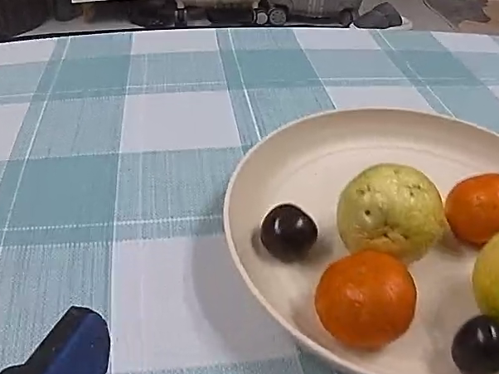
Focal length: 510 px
The orange @ 368,290 lands on which side, left or right, if the image is flipped side-to-side?
Answer: left
If the orange @ 368,290 were dragged vertically to the bottom of the photo, would the bottom-left quarter contain it?
Answer: no
